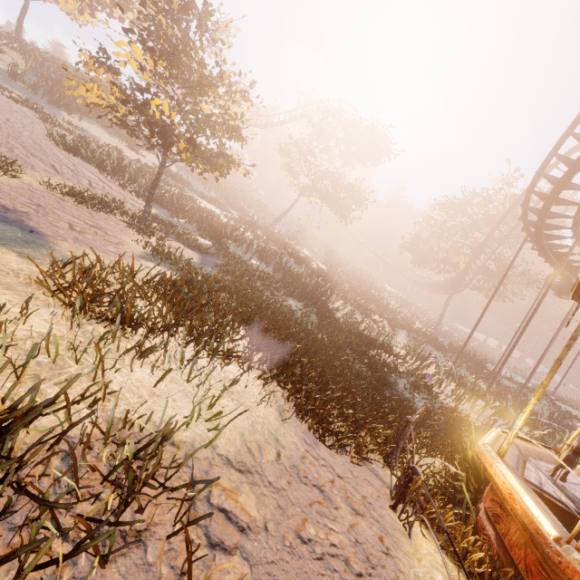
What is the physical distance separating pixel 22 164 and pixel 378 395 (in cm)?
1394

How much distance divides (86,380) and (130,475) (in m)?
1.12

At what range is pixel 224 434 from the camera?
9.94 ft

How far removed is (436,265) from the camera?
1325 inches

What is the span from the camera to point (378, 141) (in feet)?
91.7

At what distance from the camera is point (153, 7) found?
837 cm

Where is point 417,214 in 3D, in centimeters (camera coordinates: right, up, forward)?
(3046, 1810, 6938)

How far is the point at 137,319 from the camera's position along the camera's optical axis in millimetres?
3512

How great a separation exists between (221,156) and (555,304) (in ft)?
259

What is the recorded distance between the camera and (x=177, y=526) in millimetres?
1962

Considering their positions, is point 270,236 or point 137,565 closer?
point 137,565

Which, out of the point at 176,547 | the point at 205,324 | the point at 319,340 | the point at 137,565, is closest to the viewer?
the point at 137,565

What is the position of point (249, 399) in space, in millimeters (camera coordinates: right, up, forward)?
(-546, -1478, 3926)

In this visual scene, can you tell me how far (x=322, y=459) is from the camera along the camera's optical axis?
13.2 ft

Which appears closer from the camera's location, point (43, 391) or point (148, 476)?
point (148, 476)

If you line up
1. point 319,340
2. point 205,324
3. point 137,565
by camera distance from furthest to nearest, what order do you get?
point 319,340 → point 205,324 → point 137,565

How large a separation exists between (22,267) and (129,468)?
3470 millimetres

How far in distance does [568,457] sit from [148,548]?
21.7 feet

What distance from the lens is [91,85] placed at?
7715 millimetres

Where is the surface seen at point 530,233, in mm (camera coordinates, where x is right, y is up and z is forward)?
(12672, 2983, 15273)

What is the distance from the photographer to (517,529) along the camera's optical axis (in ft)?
13.8

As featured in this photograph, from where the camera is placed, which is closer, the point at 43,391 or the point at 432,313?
the point at 43,391

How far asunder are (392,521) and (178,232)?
1210cm
